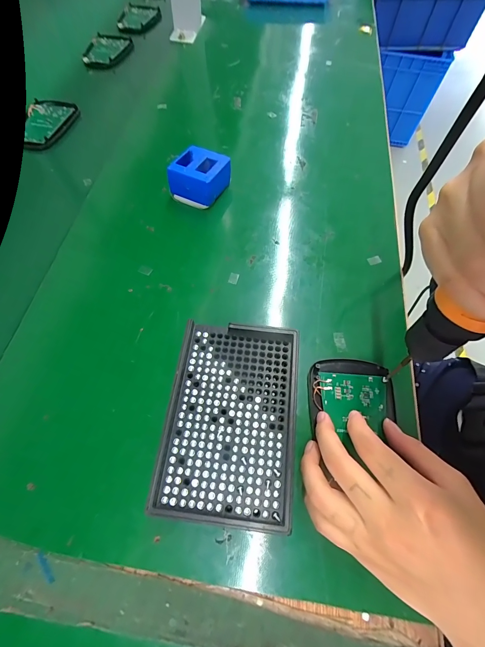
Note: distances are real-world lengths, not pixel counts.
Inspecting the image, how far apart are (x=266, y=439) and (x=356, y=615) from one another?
0.367 ft

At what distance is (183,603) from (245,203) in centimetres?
34.5

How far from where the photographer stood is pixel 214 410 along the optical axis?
0.733ft

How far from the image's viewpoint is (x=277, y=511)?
0.637ft

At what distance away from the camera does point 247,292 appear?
287mm

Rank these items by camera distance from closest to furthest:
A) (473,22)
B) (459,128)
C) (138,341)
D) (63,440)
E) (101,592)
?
1. (459,128)
2. (101,592)
3. (63,440)
4. (138,341)
5. (473,22)

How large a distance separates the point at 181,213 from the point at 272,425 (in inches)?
9.64

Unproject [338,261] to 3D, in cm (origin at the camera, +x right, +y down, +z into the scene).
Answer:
(9.5, -6.1, 30.1)

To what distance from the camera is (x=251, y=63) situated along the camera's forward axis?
1.569 ft

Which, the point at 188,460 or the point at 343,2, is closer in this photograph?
the point at 188,460

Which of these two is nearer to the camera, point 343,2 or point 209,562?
point 209,562

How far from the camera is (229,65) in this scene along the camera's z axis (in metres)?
0.471

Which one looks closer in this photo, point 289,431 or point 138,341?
point 289,431

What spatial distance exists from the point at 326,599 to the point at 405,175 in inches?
68.21

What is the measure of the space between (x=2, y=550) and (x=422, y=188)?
36.6cm

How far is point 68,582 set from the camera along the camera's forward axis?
0.190m

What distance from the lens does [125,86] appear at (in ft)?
1.606

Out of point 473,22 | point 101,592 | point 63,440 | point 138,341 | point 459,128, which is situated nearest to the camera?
point 459,128

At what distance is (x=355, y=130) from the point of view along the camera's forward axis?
398mm

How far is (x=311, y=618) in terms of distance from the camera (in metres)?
0.182

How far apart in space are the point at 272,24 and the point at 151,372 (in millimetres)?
678

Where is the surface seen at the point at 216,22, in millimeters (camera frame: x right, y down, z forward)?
(-47, -535, 544)

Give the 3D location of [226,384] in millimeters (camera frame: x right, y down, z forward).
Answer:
(-12, 47, 232)
